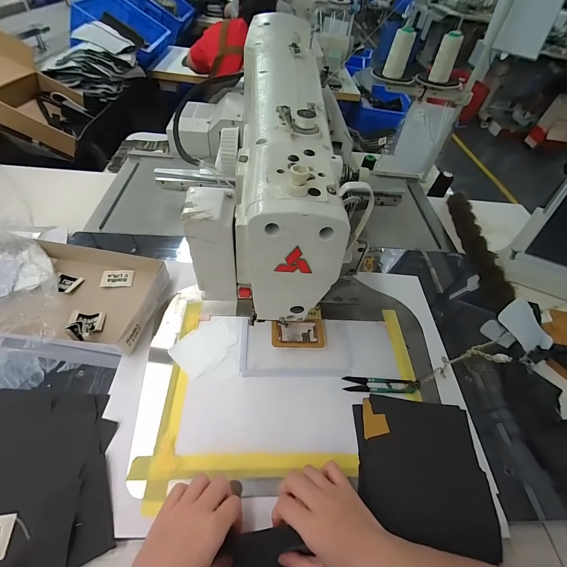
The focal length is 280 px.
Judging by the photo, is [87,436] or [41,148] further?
[41,148]

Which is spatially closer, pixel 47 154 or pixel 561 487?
pixel 561 487

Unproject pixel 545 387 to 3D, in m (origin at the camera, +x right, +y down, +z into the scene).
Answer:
(0.426, 0.169, 0.462)

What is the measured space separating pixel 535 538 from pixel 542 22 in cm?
96.7

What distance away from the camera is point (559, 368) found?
498 millimetres

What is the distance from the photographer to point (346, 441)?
0.373 meters

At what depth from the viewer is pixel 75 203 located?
68.9 centimetres

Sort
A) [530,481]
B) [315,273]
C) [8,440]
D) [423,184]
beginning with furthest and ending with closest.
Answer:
[423,184] > [530,481] > [8,440] > [315,273]

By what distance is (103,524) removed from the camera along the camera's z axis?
297 mm

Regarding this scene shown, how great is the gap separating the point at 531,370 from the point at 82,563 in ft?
2.167

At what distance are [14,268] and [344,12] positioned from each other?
2171 mm

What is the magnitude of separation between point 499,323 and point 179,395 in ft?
1.804

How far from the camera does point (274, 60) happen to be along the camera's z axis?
23.56 inches

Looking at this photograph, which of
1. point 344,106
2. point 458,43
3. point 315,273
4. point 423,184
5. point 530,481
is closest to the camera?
point 315,273

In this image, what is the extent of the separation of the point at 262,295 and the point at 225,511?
8.48 inches

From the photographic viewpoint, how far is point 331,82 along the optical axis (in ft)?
5.311

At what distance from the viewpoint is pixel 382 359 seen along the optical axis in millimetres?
454

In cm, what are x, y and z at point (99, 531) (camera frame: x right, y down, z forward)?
(-19.0, 25.7, 29.4)

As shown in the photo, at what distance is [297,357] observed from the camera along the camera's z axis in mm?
441

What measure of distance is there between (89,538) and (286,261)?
346 millimetres

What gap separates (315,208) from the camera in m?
0.249

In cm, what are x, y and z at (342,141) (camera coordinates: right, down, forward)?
(15.9, -38.2, 76.4)

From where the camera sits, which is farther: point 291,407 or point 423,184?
point 423,184
